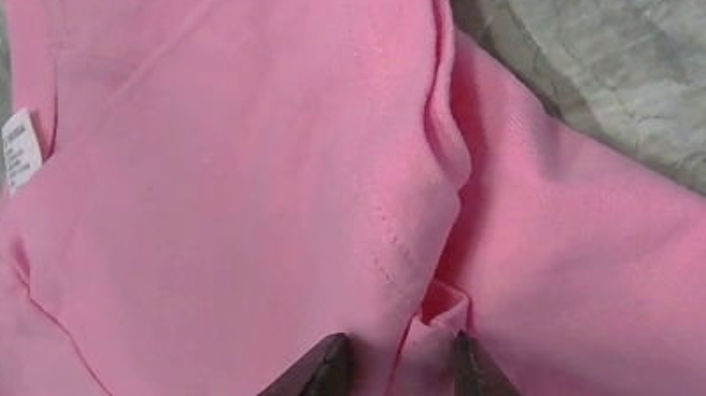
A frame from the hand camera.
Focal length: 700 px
Gripper fingertips to the white tag, straight line: at most 10 in? (yes/no)

yes

Need to move the gripper away from the pink cloth near x=291, y=162 — which way sideways should it go?

right

fingertips short of the pink cloth near x=291, y=162 after moving the gripper 1 in forward? (yes/no)

yes

